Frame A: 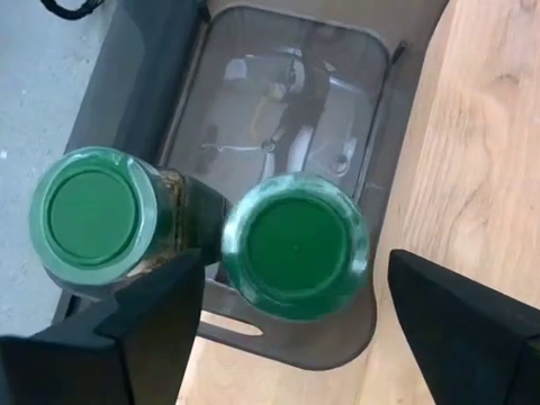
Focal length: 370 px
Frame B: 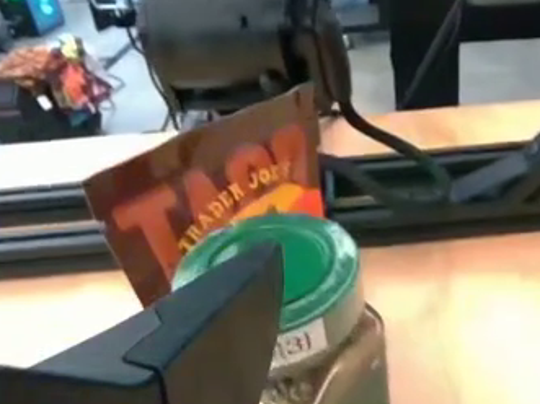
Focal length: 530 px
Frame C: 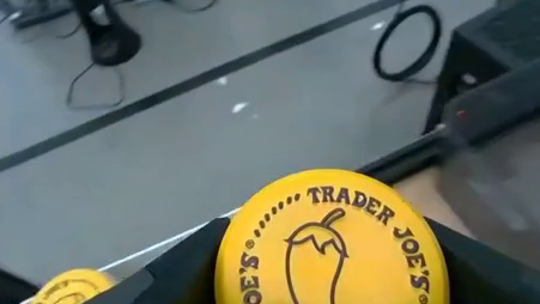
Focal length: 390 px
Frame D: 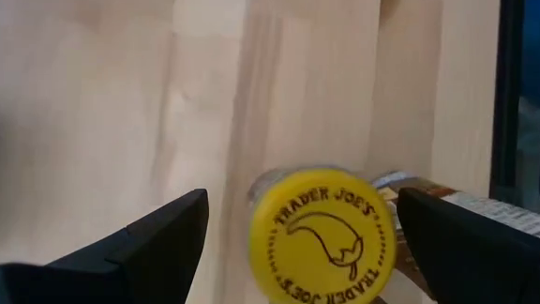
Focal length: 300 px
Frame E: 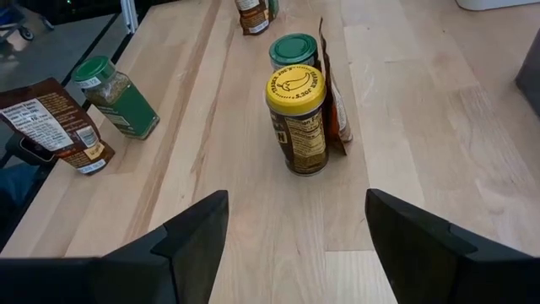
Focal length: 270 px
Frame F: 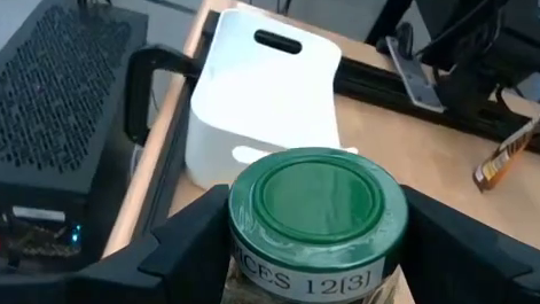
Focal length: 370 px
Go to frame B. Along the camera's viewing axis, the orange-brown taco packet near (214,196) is 16.9 cm out.
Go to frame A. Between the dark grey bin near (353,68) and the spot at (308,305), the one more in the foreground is the spot at (308,305).
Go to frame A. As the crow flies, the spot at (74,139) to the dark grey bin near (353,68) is 16.6 cm.
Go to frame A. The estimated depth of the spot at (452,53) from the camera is 22.7 cm.
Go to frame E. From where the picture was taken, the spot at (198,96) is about 40.4 cm away.
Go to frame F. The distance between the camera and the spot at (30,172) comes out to 57.6 cm.
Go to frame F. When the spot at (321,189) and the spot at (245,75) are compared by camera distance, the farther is the spot at (245,75).
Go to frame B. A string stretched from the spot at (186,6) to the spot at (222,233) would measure 13.3 cm.
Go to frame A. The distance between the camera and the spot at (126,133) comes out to 18.6 cm.
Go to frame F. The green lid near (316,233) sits 8.0 cm from the camera.
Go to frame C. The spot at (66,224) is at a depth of 136.5 cm.
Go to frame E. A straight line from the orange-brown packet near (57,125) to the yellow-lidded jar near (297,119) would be 28.3 cm long.
